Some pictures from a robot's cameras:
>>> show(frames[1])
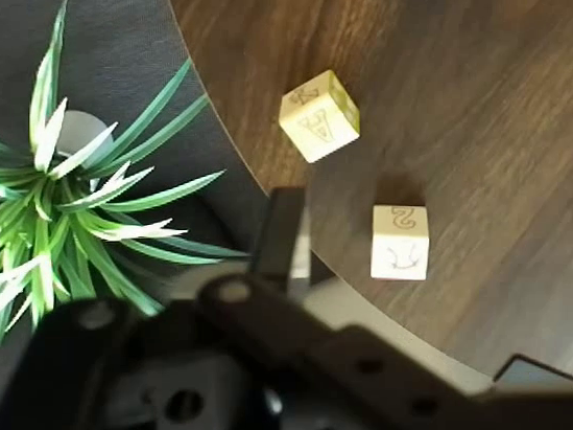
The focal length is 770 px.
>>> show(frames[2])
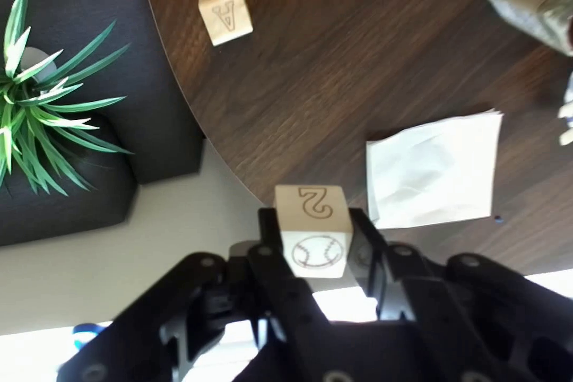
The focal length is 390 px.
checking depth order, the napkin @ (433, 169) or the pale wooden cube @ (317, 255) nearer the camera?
the pale wooden cube
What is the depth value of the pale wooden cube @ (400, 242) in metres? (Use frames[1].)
approximately 0.416 metres
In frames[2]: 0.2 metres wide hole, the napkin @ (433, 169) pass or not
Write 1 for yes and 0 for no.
1
